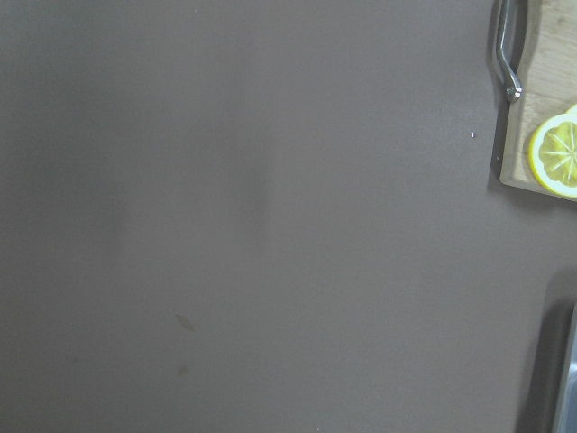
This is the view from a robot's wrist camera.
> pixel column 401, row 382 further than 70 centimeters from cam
No
